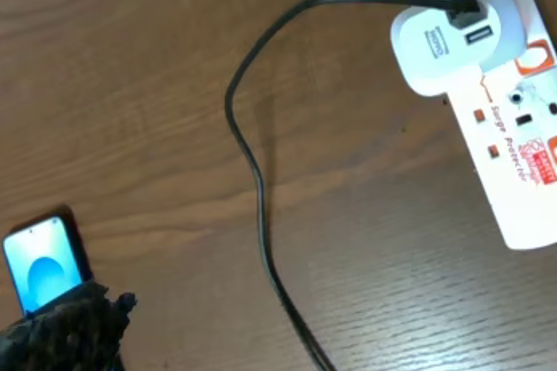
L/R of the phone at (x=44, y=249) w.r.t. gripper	Left
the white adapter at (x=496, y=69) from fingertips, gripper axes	8.0 cm to the right, 2.6 cm down, 21.2 cm forward
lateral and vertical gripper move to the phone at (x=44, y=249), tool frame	25.6 cm to the left, 20.0 cm down
